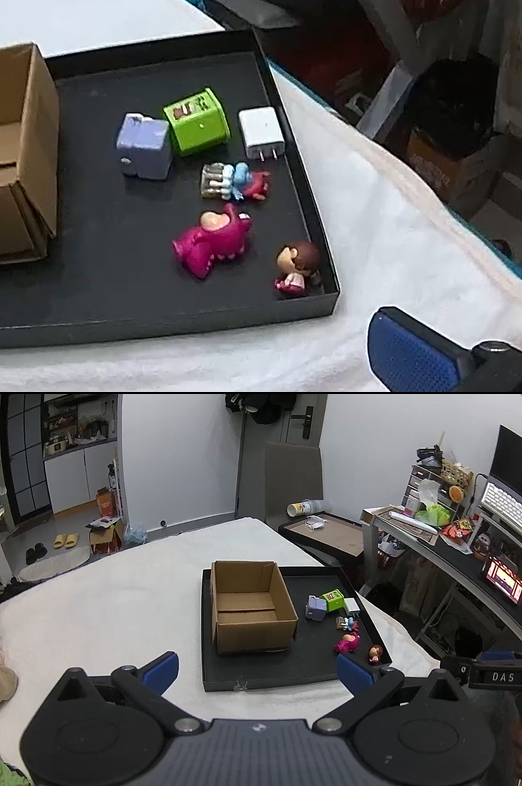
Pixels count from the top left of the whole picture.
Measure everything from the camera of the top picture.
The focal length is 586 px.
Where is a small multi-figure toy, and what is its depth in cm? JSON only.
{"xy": [236, 181], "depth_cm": 47.5}
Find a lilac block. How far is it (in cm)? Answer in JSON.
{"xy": [142, 145], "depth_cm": 48.5}
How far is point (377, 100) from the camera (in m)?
0.840
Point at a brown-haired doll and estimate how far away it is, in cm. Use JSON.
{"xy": [298, 268], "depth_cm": 40.9}
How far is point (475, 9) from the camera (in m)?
0.795
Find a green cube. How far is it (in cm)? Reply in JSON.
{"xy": [198, 120], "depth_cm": 49.7}
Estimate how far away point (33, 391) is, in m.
0.380
